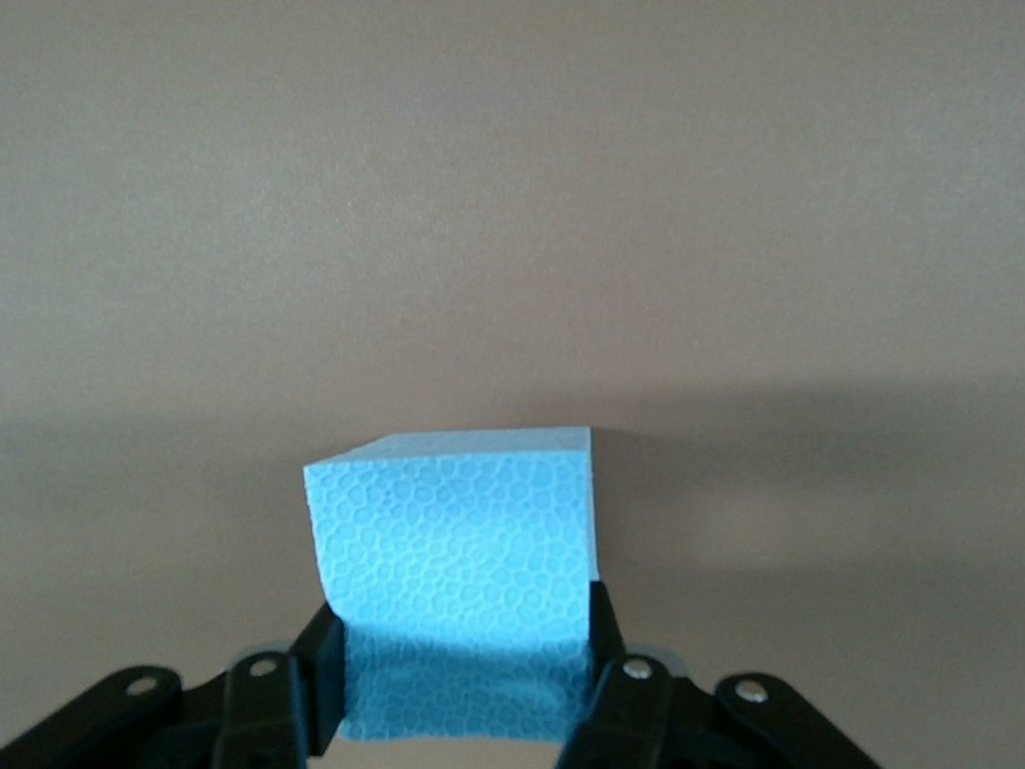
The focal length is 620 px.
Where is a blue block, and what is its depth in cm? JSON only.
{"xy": [454, 537], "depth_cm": 12.6}
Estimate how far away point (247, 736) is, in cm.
9.1
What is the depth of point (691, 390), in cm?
18.1
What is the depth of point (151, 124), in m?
0.18
